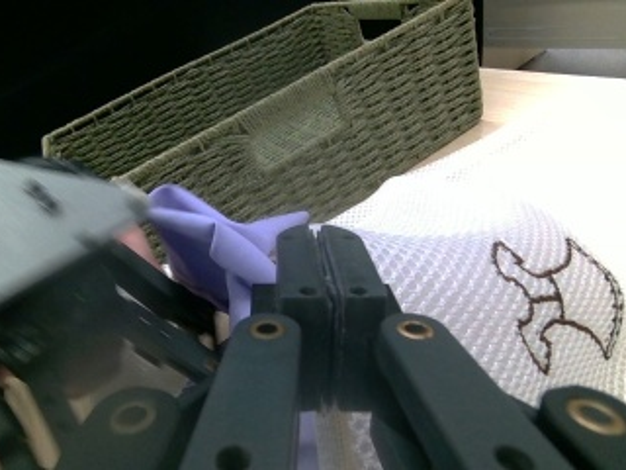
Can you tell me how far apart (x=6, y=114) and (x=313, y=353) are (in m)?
1.017

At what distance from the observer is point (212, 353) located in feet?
0.558

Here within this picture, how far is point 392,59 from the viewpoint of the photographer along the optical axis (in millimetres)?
350

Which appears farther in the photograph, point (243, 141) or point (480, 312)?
point (243, 141)

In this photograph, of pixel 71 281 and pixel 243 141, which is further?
pixel 243 141

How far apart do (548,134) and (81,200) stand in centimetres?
37.1

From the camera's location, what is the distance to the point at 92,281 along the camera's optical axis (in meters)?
0.161

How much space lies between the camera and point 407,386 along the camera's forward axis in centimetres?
6.2

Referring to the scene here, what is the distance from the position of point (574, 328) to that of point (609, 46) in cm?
157.2

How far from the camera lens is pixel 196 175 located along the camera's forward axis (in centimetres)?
30.2

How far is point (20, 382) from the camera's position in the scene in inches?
5.49

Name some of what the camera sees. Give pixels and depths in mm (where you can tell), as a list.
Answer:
- basket [294,108]: 322 mm
- purple cloth [206,243]
- mesh bag [491,284]

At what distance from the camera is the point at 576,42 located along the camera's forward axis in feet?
4.753

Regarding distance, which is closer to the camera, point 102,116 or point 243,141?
point 243,141

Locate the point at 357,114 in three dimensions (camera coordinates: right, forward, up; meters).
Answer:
(0.035, 0.351, 0.098)

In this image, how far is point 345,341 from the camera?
8.1 cm

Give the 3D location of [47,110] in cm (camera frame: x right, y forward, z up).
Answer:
(-56.4, 85.6, 26.5)

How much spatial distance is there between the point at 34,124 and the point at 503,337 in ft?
3.266
